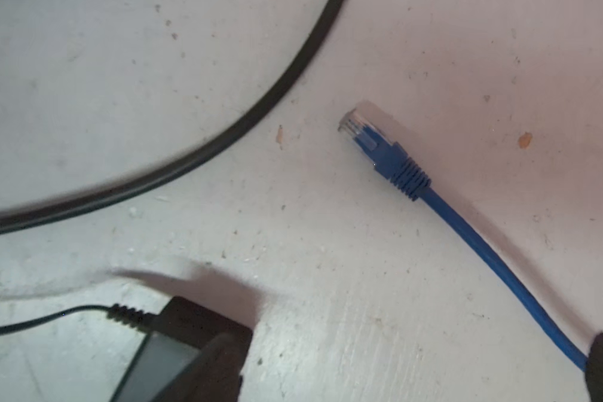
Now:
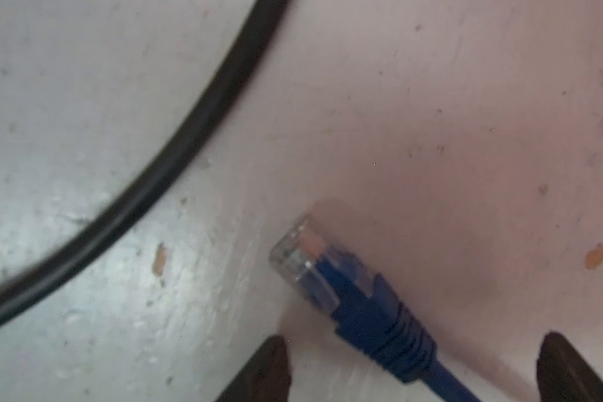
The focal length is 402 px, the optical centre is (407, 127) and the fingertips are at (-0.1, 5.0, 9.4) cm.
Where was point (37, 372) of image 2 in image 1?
[216, 197]
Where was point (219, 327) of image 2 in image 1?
[310, 175]
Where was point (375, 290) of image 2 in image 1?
[395, 145]
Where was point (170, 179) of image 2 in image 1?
[286, 88]
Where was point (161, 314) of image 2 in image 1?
[280, 166]
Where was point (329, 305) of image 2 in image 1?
[370, 146]
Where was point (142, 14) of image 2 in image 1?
[275, 6]
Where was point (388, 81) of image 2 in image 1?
[395, 36]
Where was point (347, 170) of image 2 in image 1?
[375, 85]
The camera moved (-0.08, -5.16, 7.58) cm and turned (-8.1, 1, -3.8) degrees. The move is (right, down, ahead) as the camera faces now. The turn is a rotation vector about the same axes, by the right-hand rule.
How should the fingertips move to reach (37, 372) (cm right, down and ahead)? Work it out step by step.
Same point in image 1: (216, 197)
Lens distortion: small
Without the rotation = (216, 197) rotated by (8.1, -1, 3.8) degrees = (207, 127)
Disparity in y = 127 - 372 = -245 px
Pixels from centre = 127 - 127 = 0 px
Depth = (focal length · move down - pixels from centre · move ahead) / disparity = (402 · (-5.16) - 0 · 7.58) / (-245) = (-2074.32 - 0) / (-245) = -2074.32 / (-245) = 8.5 cm
Right of the camera ≈ -7.8 cm
Down from the camera ≈ 4.8 cm
From the fingertips = (right, down, depth) - fingertips = (-7.8, 4.8, 8.5) - (-0.1, 5.0, 9.4) = (-7.7, -0.2, -0.9) cm
Between the fingers? no
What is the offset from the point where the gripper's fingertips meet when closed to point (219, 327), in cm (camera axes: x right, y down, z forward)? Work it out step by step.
Same point in image 1: (310, 175)
Lens distortion: small
Without the rotation = (310, 175) rotated by (8.1, -1, 3.8) degrees = (302, 111)
Disparity in y = 111 - 327 = -216 px
Pixels from centre = 111 - 127 = -16 px
Depth = (focal length · move down - pixels from centre · move ahead) / disparity = (402 · (-5.16) - (-16) · 7.58) / (-216) = (-2074.32 - (-121.28)) / (-216) = -1953.04 / (-216) = 9.0 cm
Right of the camera ≈ -4.2 cm
Down from the camera ≈ 4.2 cm
From the fingertips = (right, down, depth) - fingertips = (-4.2, 4.2, 9.0) - (-0.1, 5.0, 9.4) = (-4.1, -0.8, -0.4) cm
Between the fingers? maybe
